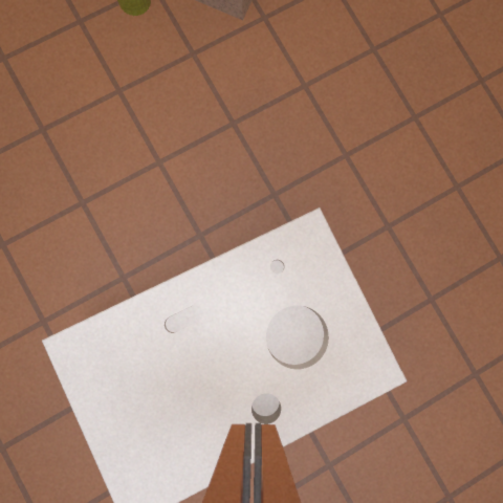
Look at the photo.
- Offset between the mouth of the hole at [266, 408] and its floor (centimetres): 1.2
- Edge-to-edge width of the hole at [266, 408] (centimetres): 1.2
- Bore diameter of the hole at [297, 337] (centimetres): 2.5
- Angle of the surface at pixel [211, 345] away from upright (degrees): 90
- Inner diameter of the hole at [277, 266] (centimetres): 0.6
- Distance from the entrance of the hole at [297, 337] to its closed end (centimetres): 1.2
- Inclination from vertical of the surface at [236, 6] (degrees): 0
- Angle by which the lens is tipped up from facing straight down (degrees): 6
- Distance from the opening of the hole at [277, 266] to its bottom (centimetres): 0.4
